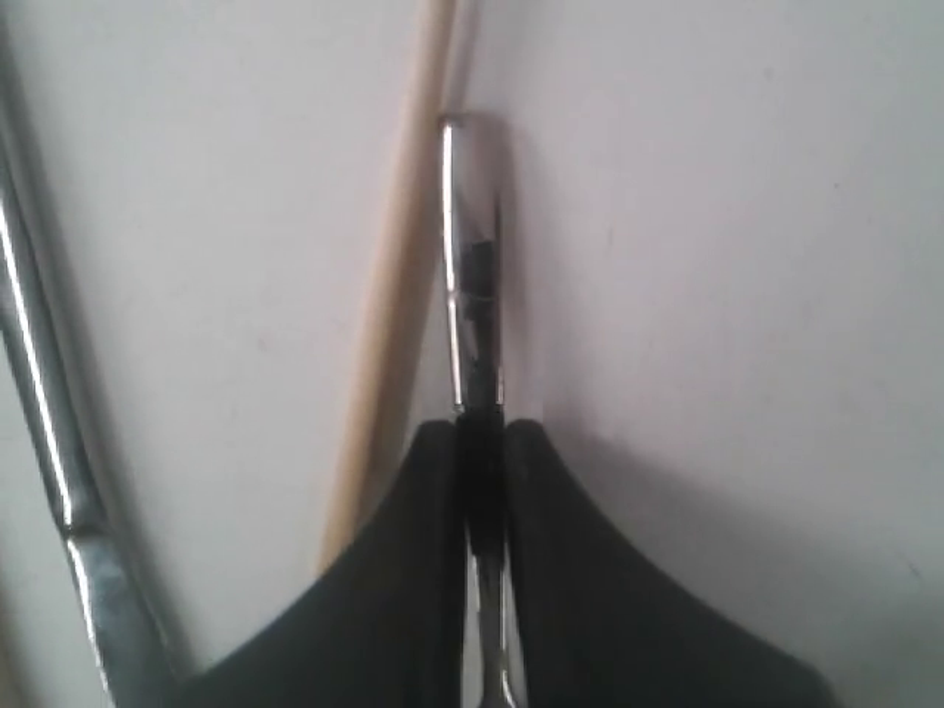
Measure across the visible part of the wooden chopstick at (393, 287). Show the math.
True size ≈ 1.1 cm
Edges: (373, 284), (431, 294)
Size in pixels = sqrt((431 - 373)^2 + (294 - 284)^2) = 59 px
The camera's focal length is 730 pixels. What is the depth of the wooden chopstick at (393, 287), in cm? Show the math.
Depth = focal length * true size / size in pixels = 730 * 1.1 / 59 = 13.6 cm
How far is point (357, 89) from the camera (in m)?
0.13
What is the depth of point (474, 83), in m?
0.13
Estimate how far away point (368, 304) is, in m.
0.13
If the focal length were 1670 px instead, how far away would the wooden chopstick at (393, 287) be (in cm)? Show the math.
Depth = focal length * true size / size in pixels = 1670 * 1.1 / 59 = 31.1 cm
